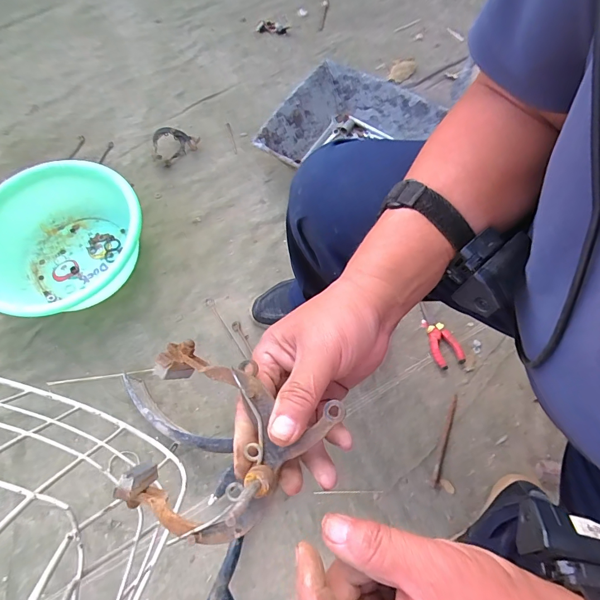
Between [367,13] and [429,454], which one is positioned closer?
[429,454]

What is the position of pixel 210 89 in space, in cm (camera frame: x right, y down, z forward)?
(-24.2, -56.9, 103.7)

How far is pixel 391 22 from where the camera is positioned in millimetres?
1081

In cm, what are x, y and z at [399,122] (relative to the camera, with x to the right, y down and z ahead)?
(23.5, -41.8, 90.7)

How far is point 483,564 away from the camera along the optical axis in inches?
7.60

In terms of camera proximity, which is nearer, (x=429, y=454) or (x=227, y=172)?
(x=429, y=454)

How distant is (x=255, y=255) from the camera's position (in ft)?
2.830

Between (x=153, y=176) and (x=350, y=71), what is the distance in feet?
1.755

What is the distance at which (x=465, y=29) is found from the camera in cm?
107.4

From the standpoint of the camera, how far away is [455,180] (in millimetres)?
280

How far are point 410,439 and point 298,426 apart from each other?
1.840 ft

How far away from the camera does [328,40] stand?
1.052 metres

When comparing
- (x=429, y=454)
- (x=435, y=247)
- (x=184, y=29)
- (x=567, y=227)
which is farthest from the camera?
(x=184, y=29)

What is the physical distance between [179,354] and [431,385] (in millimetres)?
599

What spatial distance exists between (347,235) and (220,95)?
2.846ft

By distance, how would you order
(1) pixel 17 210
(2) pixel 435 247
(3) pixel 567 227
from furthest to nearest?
(1) pixel 17 210
(2) pixel 435 247
(3) pixel 567 227

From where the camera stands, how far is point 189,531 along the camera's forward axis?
0.777ft

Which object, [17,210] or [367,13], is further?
[367,13]

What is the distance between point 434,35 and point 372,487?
1.164 m

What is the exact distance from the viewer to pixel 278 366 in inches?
10.21

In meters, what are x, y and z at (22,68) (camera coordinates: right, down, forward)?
(-0.746, -0.622, 1.031)

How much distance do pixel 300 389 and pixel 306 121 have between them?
2.758 ft

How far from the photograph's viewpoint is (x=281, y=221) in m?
0.890
